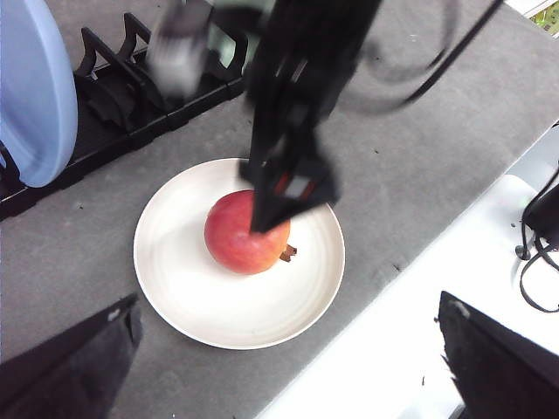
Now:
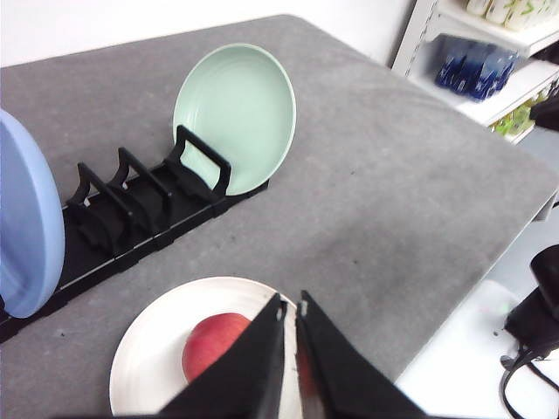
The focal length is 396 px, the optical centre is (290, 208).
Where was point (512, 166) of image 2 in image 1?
[547, 60]
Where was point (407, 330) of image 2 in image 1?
[425, 218]
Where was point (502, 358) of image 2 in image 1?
[517, 247]
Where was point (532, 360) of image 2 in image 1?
[548, 252]
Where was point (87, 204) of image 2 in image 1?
[95, 78]
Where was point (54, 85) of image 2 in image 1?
out of view
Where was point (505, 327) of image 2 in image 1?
[523, 220]
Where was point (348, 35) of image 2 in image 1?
out of view
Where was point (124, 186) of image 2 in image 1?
[132, 59]
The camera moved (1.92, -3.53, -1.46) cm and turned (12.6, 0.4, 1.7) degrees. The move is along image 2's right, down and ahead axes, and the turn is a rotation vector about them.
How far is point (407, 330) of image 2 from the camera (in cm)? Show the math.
Same point in image 1: (425, 218)
Lens distortion: small
Without the rotation = (425, 218) rotated by (-12.6, -0.4, -1.7) degrees = (427, 303)
Parallax in y = 303 - 330 = -27 px
Pixels from centre = 303 - 208 = 95 px
Depth = (focal length * move down - pixels from centre * move ahead) / parallax = (396 * (-3.53) - 95 * (-1.46)) / (-27) = (-1397.88 - (-138.7)) / (-27) = -1259.18 / (-27) = 46.6 cm
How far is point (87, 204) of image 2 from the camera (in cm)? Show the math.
Same point in image 1: (95, 78)
Lens distortion: small
Without the rotation = (95, 78) rotated by (-12.6, -0.4, -1.7) degrees = (98, 175)
Parallax in y = 175 - 204 = -29 px
Pixels from centre = 175 - 208 = -33 px
Depth = (focal length * move down - pixels from centre * move ahead) / parallax = (396 * (-3.53) - (-33) * (-1.46)) / (-29) = (-1397.88 - 48.18) / (-29) = -1446.06 / (-29) = 49.9 cm
